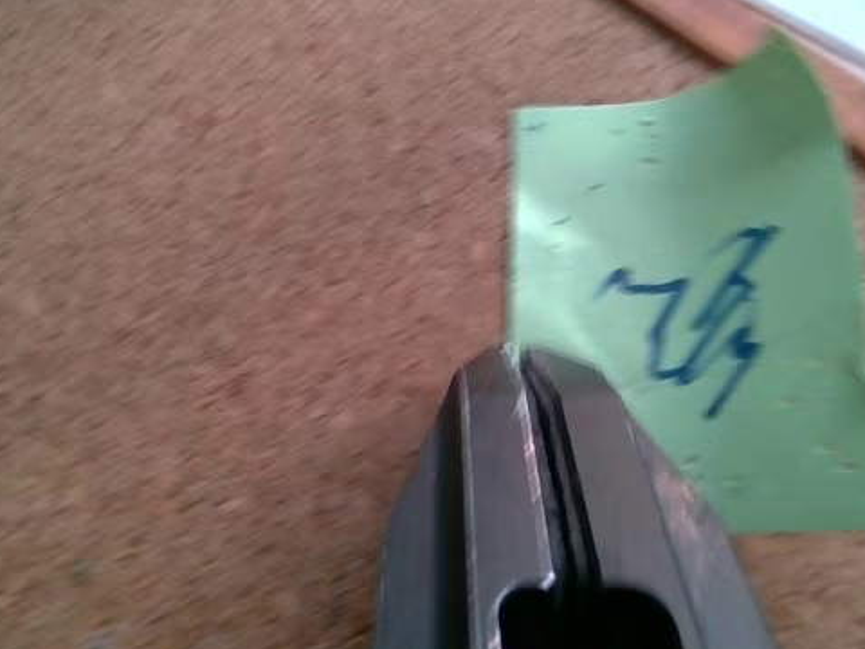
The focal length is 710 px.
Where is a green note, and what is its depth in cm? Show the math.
Location: (685, 251)
Edges: (524, 344), (864, 276)
Span in pixels = √((864 - 524)² + (344 - 276)²) = 347 px
Actual span ≈ 5.6 cm
Distance from the camera = focal length × actual span / span in pixels = 710 × 5.6 / 347 = 11.5 cm
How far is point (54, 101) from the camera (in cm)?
12.9
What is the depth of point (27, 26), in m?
0.137
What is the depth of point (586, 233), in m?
0.116
